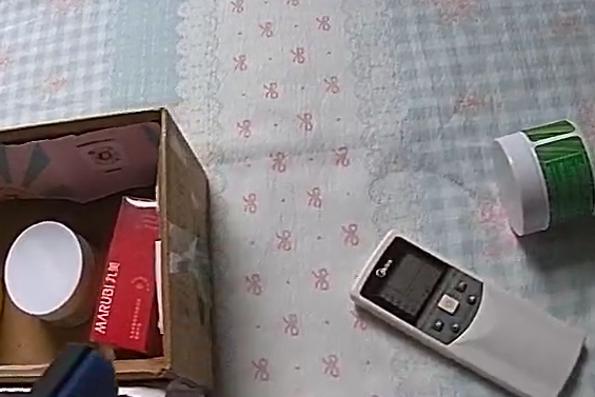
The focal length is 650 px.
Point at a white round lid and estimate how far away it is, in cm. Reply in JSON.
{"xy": [48, 255], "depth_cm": 40.5}
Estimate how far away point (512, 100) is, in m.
0.491
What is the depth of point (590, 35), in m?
0.511
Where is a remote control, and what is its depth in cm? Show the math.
Pixel: (499, 335)
Opposite edges: (365, 264), (570, 374)
Apparent size = √((570 - 365)² + (374 - 264)²) = 233 px
True size ≈ 15.5 cm
Depth = focal length · true size / apparent size = 650 · 15.5 / 233 = 43.2 cm
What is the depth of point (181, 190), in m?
0.399
